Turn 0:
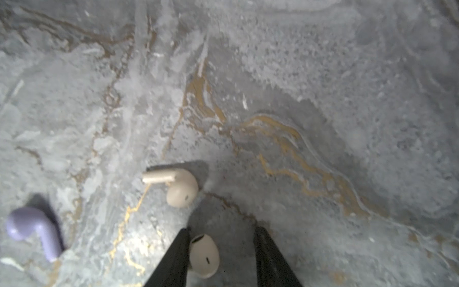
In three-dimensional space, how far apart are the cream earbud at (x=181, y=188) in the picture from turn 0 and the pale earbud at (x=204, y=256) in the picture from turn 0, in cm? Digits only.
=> 3.5
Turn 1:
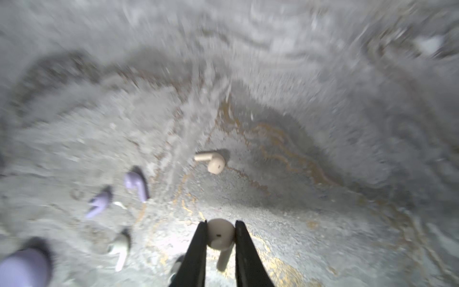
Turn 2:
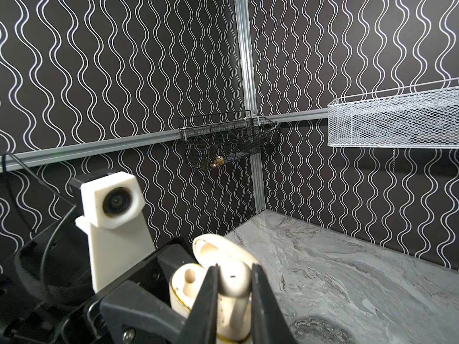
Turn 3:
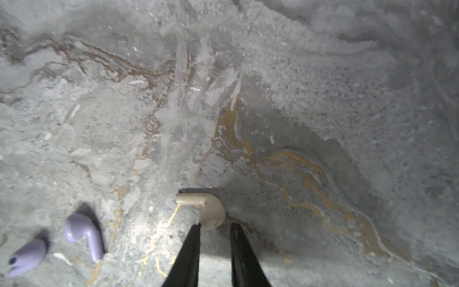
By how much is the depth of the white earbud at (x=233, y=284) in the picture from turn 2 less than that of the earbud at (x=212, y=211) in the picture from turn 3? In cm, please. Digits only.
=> 2.8
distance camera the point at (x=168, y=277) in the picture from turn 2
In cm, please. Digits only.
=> 15.8
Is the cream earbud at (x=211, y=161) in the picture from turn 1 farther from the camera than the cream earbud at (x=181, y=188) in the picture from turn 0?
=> Yes.
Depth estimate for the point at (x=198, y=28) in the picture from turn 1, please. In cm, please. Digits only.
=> 17.5
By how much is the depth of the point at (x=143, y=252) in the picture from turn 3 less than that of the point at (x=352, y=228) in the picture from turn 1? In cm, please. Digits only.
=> 3.0
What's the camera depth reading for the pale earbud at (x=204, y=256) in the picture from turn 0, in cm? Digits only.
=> 8.7
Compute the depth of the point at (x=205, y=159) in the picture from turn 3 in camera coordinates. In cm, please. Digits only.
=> 10.8
